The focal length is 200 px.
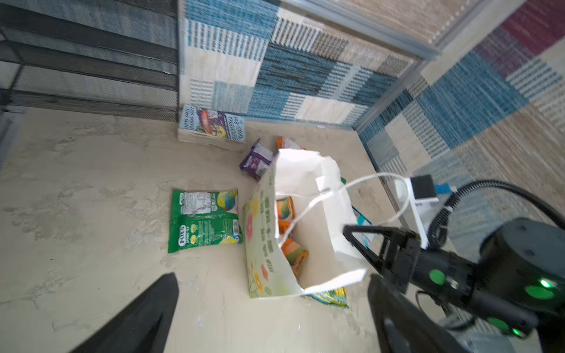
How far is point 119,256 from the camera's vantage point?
1.341ft

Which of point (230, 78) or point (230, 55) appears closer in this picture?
point (230, 55)

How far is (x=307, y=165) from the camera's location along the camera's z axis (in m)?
0.39

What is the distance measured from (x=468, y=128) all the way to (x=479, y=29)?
266 mm

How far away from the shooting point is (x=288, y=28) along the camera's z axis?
53.8 cm

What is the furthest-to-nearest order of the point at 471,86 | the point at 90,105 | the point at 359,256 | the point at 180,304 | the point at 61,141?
the point at 471,86 > the point at 90,105 > the point at 61,141 > the point at 180,304 > the point at 359,256

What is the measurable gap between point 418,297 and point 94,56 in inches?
43.48

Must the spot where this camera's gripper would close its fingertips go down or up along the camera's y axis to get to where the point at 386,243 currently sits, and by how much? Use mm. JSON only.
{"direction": "down", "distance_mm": 48}

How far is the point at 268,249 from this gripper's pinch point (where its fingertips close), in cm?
23.1

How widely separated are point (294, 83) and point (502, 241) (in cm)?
63.2

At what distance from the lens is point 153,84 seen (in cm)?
54.8

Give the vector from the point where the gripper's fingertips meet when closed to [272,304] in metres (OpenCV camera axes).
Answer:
(0.003, 0.244, 0.373)

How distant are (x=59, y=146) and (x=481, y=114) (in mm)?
1131

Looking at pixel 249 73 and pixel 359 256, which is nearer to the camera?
pixel 359 256

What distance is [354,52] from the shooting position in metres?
0.65

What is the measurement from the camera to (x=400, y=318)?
0.08 m

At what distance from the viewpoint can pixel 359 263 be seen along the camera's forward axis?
1.017ft

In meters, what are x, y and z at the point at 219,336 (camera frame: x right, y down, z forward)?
(-0.105, 0.318, 0.405)

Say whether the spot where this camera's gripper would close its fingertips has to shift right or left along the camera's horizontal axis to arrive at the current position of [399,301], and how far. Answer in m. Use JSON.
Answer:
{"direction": "right", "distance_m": 0.051}

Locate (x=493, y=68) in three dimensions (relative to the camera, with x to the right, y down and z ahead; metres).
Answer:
(0.627, -0.268, 0.554)

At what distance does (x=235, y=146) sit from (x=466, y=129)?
72.0 cm

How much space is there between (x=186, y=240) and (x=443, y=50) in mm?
957

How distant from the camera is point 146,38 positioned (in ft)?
1.55

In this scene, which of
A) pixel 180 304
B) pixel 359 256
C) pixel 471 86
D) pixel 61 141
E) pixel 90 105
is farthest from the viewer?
pixel 471 86

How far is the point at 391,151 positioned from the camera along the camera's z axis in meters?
0.84

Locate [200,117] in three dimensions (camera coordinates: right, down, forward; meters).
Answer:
(-0.223, -0.158, 0.623)

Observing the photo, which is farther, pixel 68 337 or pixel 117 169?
pixel 117 169
